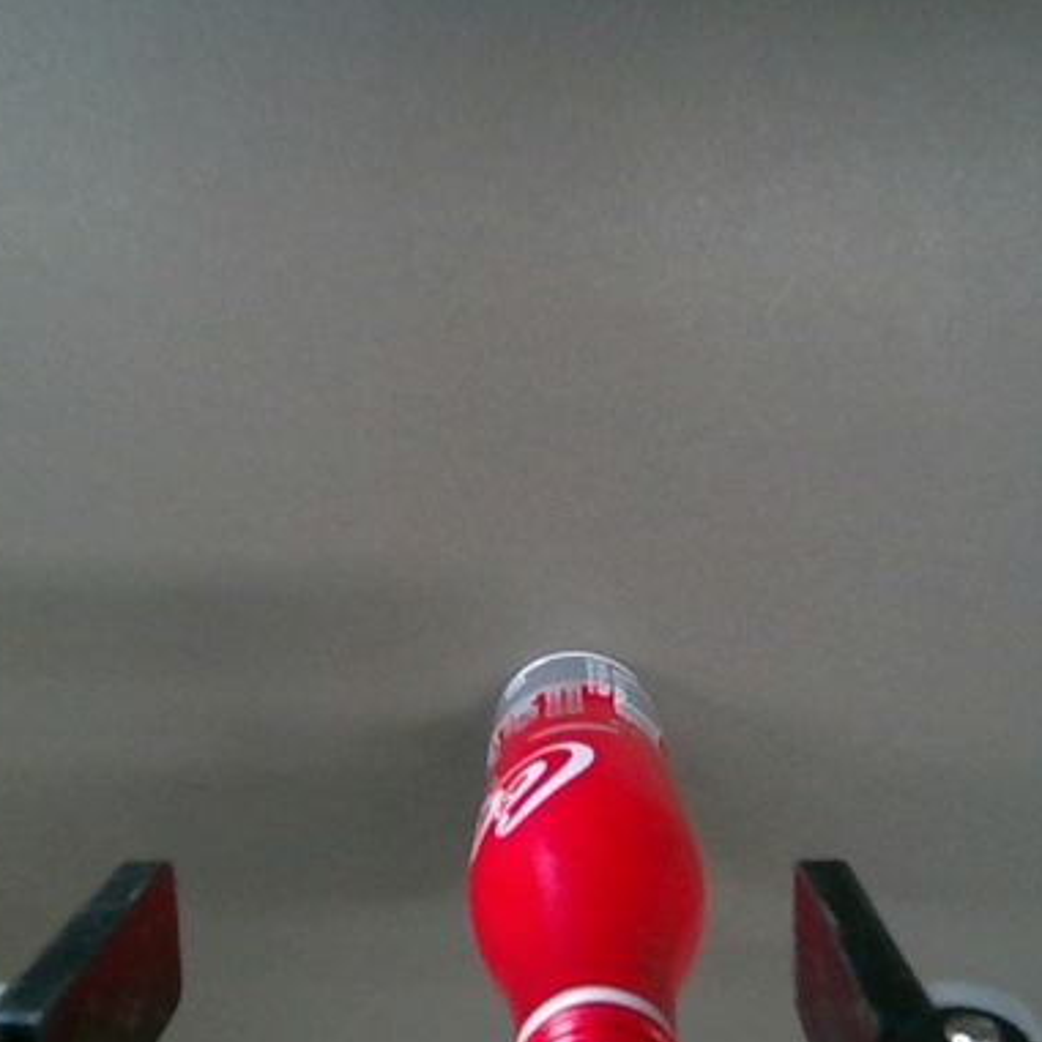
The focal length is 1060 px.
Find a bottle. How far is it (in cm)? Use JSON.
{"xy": [586, 873], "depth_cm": 19.6}
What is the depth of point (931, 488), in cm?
31.6
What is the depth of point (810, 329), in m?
0.309
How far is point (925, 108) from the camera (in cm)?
30.1
